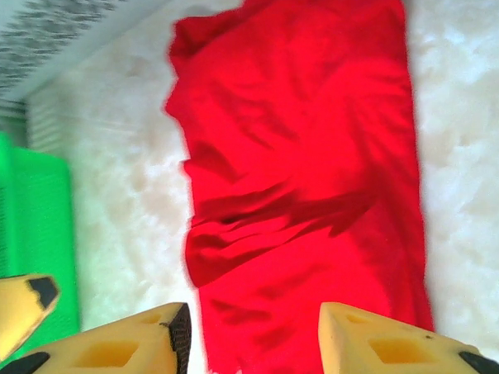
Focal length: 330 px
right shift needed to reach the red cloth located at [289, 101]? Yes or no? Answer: yes
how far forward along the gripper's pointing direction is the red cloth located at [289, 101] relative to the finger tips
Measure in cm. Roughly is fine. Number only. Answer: 21
